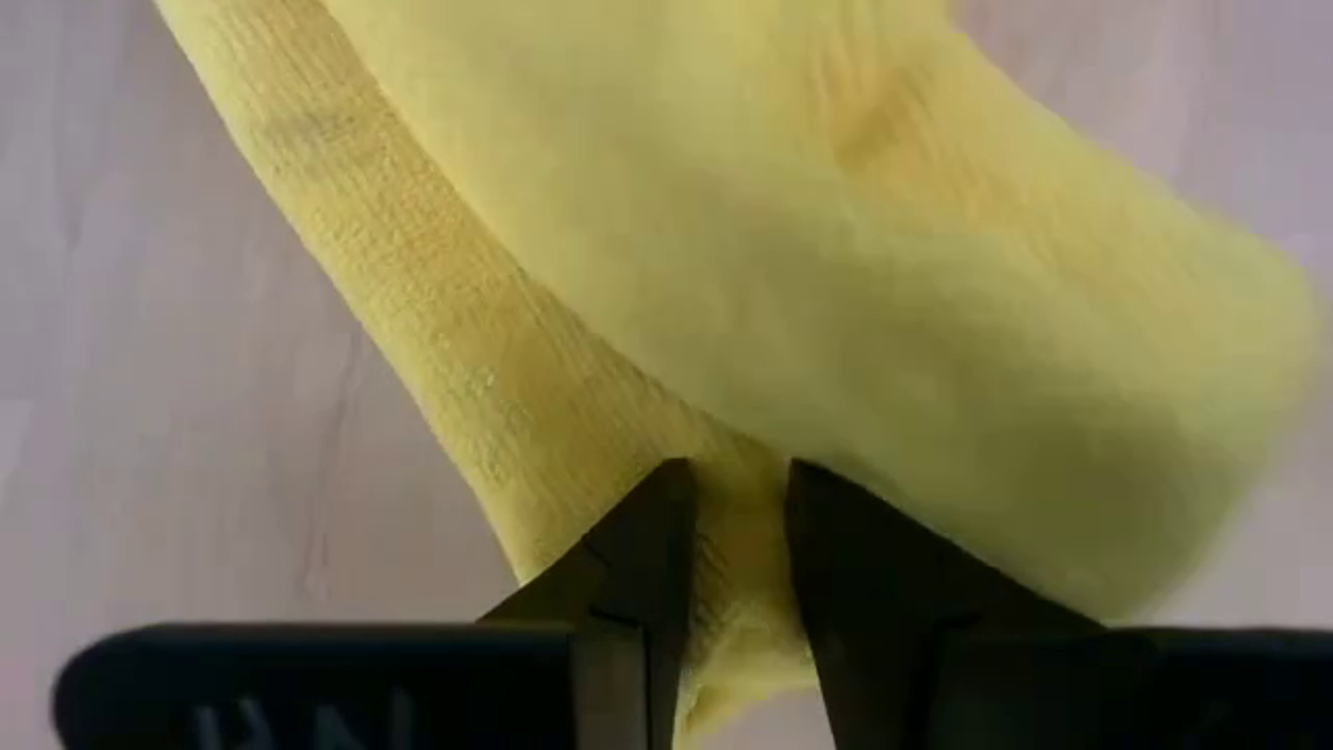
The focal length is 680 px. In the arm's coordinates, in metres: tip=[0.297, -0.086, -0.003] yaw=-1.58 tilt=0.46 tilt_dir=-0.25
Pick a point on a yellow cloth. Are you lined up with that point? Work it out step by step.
Yellow cloth: at (848, 242)
Where the gripper would land: (734, 499)
Offset right in the picture ≈ 0.015 m
Offset up in the picture ≈ 0.039 m
Picture right, in the arm's axes = (cos(yaw), sin(yaw)) = (cos(-1.58), sin(-1.58)) = (-0.009, -1.000)
Picture up, in the arm's axes = (-sin(yaw), cos(yaw)) = (1.000, -0.009)
Move = offset right * picture right + offset up * picture up = 0.015 * (-0.009, -1.000) + 0.039 * (1.000, -0.009) = (0.039, -0.015) m
New position = tip + move = (0.297, -0.086) + (0.039, -0.015) = (0.336, -0.101) m
Length of the move = sqrt(0.039^2 + (-0.015)^2) = 0.042 m
Lined up (within 0.02 m)? 0.042 >= 0.02, so no
